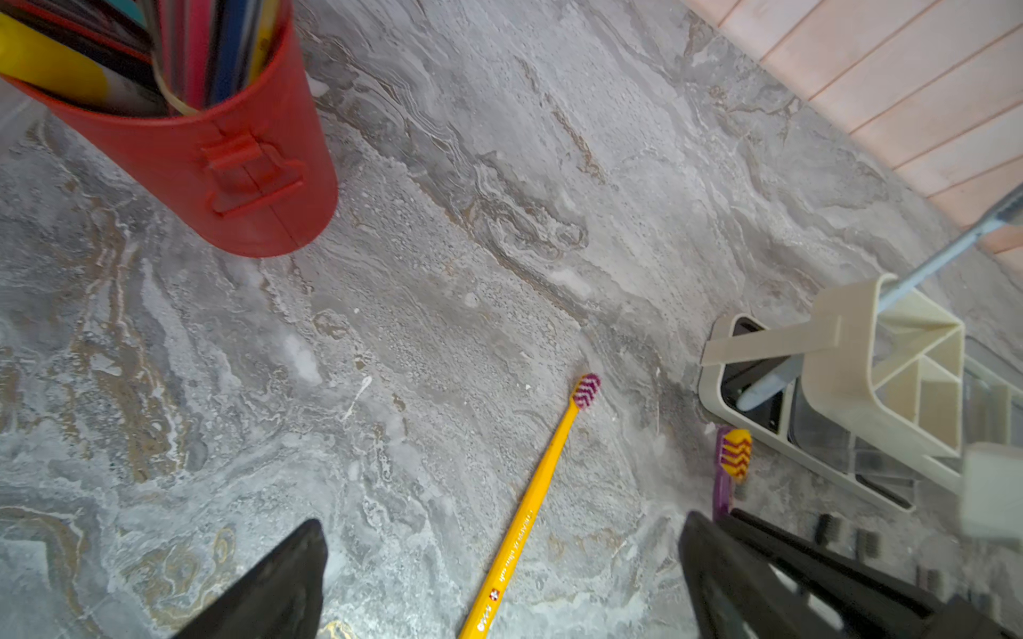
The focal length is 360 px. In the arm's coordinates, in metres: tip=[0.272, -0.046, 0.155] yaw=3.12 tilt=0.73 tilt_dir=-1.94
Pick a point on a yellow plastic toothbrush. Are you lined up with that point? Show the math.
Yellow plastic toothbrush: pixel (495, 584)
Spot straight below the gripper: (437, 458)
Error right in the picture ≈ 0.037 m
Error up in the picture ≈ -0.069 m
Picture right, in the arm's axes = (cos(yaw), sin(yaw)) = (cos(3.12), sin(3.12)) = (-1.000, 0.022)
Picture up, in the arm's axes = (-sin(yaw), cos(yaw)) = (-0.022, -1.000)
Move = error right × picture right + error up × picture up = 0.037 × (-1.000, 0.022) + (-0.069) × (-0.022, -1.000) = (-0.035, 0.070) m
Goal = tip + move = (0.272, -0.046) + (-0.035, 0.070) = (0.237, 0.024) m
Length of the move = √((-0.035)² + 0.070²) = 0.078 m
Lined up (within 0.02 m)? 0.078 ≥ 0.02, so no
